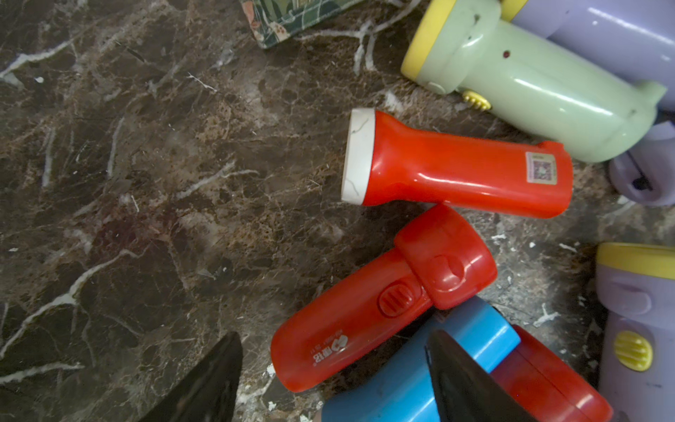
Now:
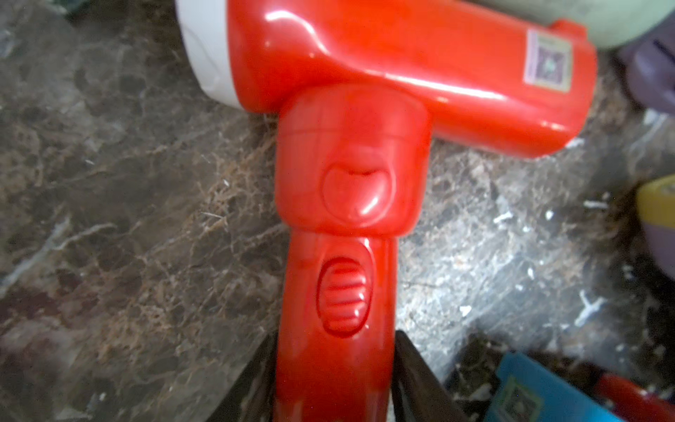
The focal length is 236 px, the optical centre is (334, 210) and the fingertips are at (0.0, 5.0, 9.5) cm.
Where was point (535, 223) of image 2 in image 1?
[520, 247]
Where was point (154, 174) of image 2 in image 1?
[288, 149]
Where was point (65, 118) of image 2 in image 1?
[248, 105]
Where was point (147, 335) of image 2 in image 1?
[258, 241]
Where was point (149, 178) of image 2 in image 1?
[284, 151]
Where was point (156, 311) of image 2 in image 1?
[267, 229]
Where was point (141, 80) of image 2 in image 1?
[294, 94]
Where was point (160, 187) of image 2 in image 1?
[289, 158]
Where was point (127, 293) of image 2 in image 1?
[254, 213]
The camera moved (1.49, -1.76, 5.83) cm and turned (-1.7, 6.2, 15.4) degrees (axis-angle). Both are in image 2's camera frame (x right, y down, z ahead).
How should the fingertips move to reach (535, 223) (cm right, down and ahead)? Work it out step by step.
Match in image 1: (520, 247)
Lens distortion: small
Corrected for the turn = (520, 247) rotated by (1.7, -6.2, -15.4) degrees = (484, 194)
Shift in x = 484 - 535 = -51 px
Pixels from centre = 484 - 334 = 150 px
Depth = (focal length × move right - pixels from centre × move ahead) / shift = (236 × 1.49 - 150 × 5.83) / (-51) = (351.64 - 874.5) / (-51) = -522.86 / (-51) = 10.3 cm
Right of the camera = (x - centre x) × depth / focal length = (535 - 334) × 10.3 / 236 = 8.8 cm
Down from the camera = (y - centre y) × depth / focal length = (223 - 210) × 10.3 / 236 = 0.6 cm
Offset = (right, down, depth) - fingertips = (8.8, 0.6, 10.3) - (0.0, 5.0, 9.5) = (8.8, -4.4, 0.8) cm
Is that point where the fingertips would close? no
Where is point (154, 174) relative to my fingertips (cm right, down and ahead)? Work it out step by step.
Match in image 1: (288, 149)
Lens distortion: small
Corrected for the turn = (288, 149) rotated by (1.7, -6.2, -15.4) degrees = (244, 158)
Shift in x = 244 - 154 = 90 px
Pixels from centre = 244 - 334 = -90 px
Depth = (focal length × move right - pixels from centre × move ahead) / shift = (236 × 1.49 - (-90) × 5.83) / 90 = (351.64 - (-524.7)) / 90 = 876.34 / 90 = 9.7 cm
Right of the camera = (x - centre x) × depth / focal length = (154 - 334) × 9.7 / 236 = -7.4 cm
Down from the camera = (y - centre y) × depth / focal length = (174 - 210) × 9.7 / 236 = -1.5 cm
Offset = (right, down, depth) - fingertips = (-7.4, -1.5, 9.7) - (0.0, 5.0, 9.5) = (-7.4, -6.5, 0.2) cm
Is that point where the fingertips would close? no
